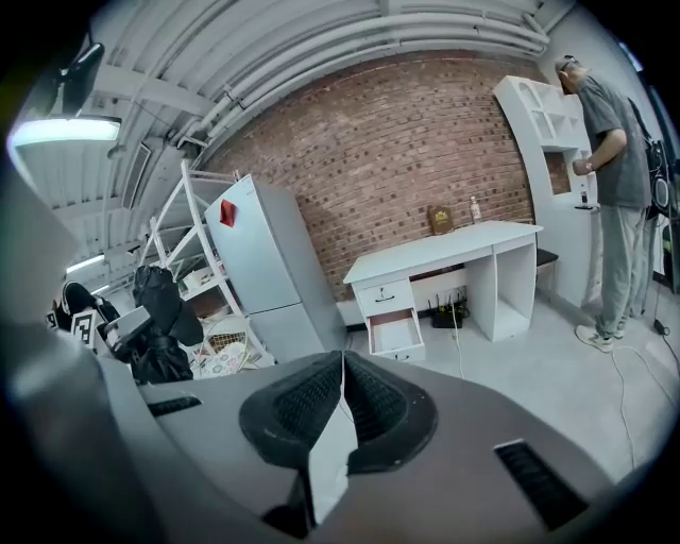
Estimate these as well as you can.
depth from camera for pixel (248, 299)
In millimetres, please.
1042mm
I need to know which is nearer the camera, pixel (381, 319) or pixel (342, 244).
Pixel (381, 319)
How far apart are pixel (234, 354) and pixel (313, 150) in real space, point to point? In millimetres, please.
1758mm
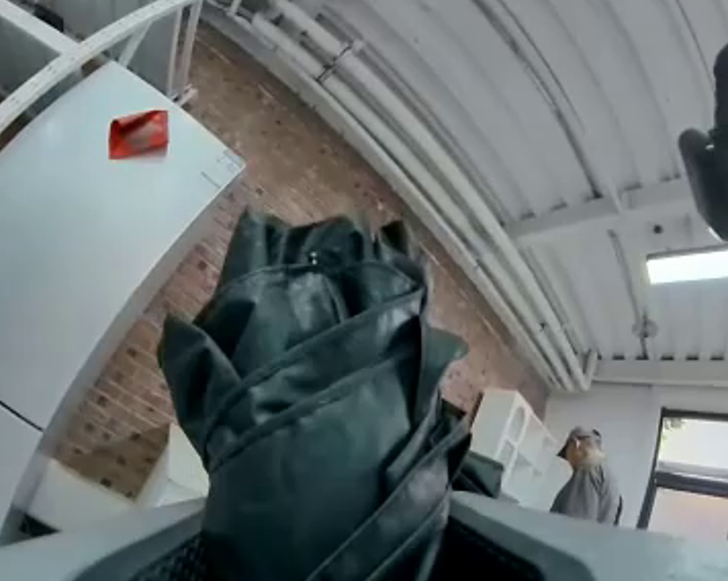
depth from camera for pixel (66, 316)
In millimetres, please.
496mm
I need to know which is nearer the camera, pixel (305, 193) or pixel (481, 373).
Pixel (305, 193)
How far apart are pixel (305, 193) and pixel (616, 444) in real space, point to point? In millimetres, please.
3268mm
